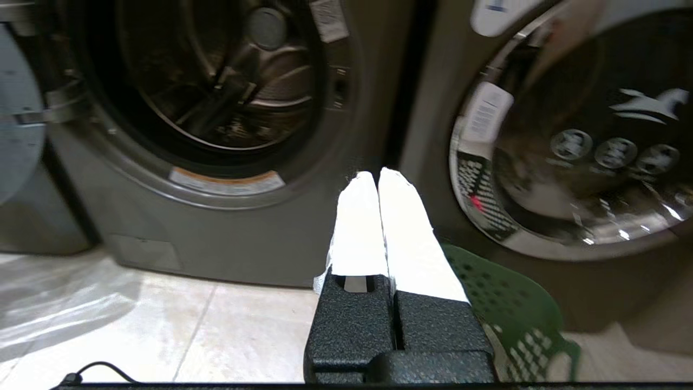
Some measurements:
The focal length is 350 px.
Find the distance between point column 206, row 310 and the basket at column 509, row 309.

The straight-line distance between point column 206, row 310 and the basket at column 509, row 309 is 72.6 centimeters.

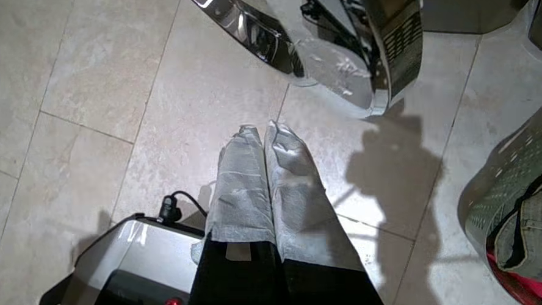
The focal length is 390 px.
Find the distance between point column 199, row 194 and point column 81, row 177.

The straight-line distance between point column 199, row 194 and point column 81, row 177 is 35.7 centimeters.

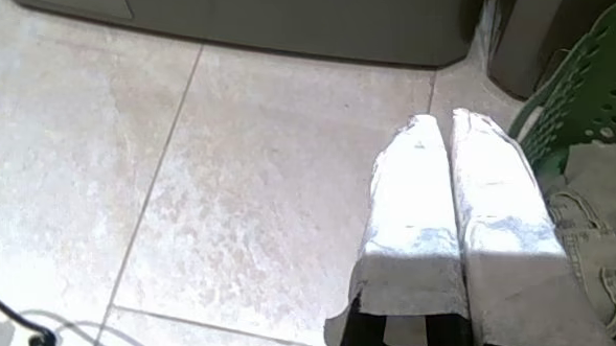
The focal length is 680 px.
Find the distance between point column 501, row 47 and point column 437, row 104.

The straight-line distance between point column 501, row 47 and point column 437, row 104 is 12.6 centimeters.

